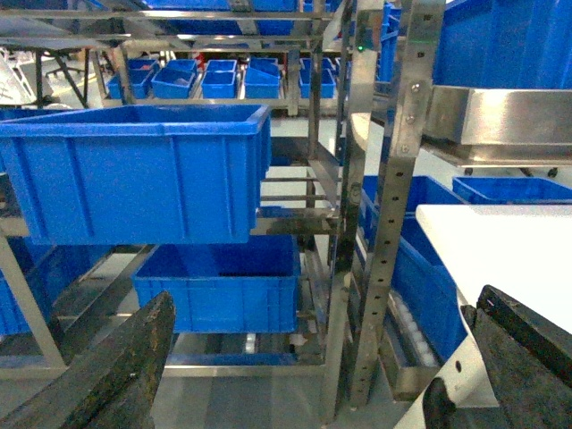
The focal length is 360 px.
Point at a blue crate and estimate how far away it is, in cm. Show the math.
Position in the image: (227, 288)
Endpoints: (134, 286), (297, 283)
Span in pixels = sqrt((297 - 134)^2 + (286 - 283)^2) = 163 px
Physical span ≈ 40.4 cm
Depth = focal length * physical span / span in pixels = 360 * 40.4 / 163 = 89.2 cm
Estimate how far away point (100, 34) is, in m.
0.962
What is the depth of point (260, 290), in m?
0.912
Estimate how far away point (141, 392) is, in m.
0.082
